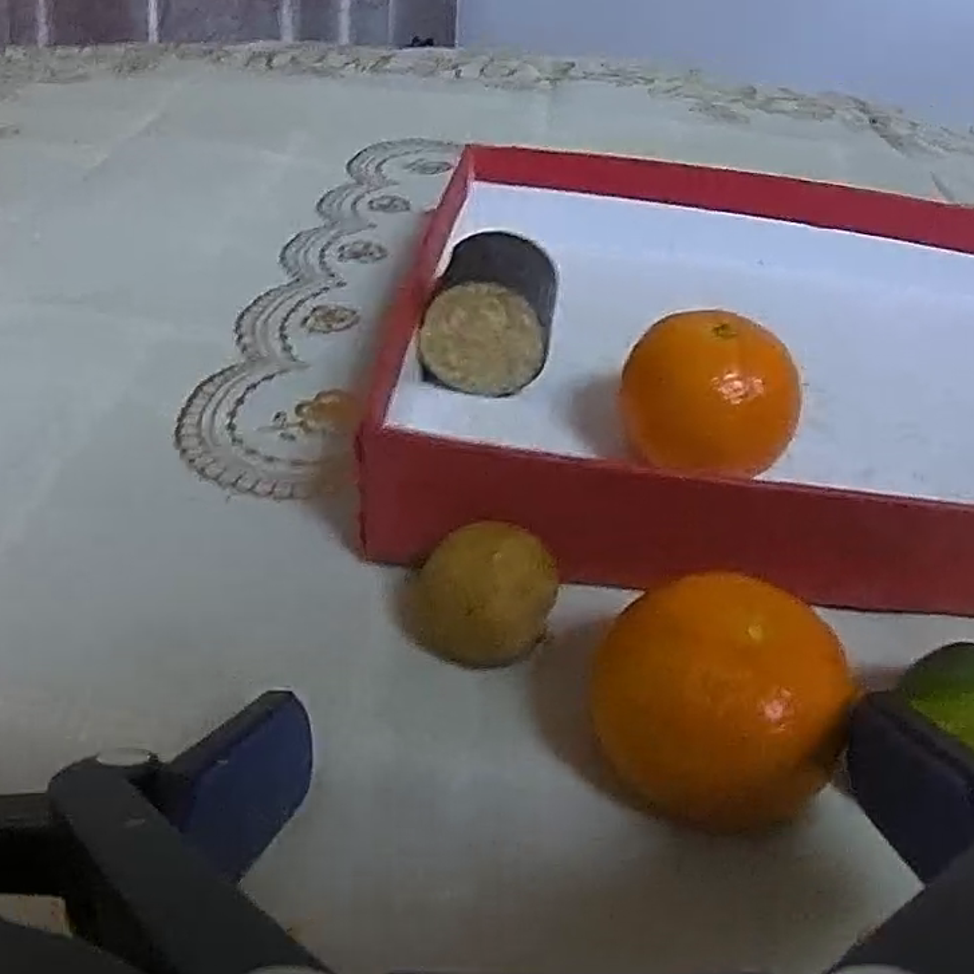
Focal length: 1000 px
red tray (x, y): 876,552
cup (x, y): cup not visible
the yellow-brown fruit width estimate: 29 millimetres
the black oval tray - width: not in view
